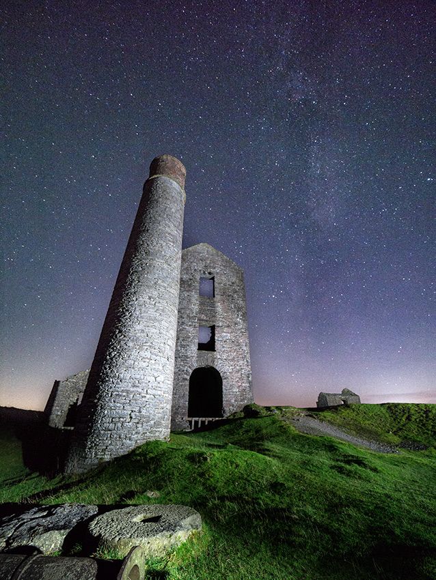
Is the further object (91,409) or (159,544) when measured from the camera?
(91,409)

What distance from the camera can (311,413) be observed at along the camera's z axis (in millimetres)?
13719

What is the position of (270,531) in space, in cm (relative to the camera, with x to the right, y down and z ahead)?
(74, 343, 377)

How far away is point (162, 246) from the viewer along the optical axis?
1092cm

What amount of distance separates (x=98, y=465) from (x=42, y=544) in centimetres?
453

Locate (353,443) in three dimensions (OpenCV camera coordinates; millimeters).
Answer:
(5217, 5926, 10227)

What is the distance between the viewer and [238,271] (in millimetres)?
19875

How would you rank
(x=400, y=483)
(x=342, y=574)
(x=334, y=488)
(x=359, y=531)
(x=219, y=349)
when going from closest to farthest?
(x=342, y=574) → (x=359, y=531) → (x=334, y=488) → (x=400, y=483) → (x=219, y=349)

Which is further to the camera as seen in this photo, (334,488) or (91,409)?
(91,409)

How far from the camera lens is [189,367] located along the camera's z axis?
51.2ft

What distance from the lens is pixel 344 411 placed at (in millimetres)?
14070

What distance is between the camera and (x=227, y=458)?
6207mm

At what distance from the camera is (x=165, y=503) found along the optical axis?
4.67 m

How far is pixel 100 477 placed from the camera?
656 cm

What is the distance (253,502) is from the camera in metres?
4.46

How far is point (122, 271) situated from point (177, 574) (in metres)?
9.03

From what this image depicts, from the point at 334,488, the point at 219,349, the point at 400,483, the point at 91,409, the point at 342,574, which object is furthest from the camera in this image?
the point at 219,349

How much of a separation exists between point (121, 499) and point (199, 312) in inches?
499

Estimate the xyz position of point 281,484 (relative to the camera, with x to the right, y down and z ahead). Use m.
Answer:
(1.18, 3.65, 4.97)

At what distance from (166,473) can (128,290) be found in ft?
19.3

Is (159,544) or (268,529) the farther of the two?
(268,529)

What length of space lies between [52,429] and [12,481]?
258 inches

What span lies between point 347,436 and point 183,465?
853 centimetres
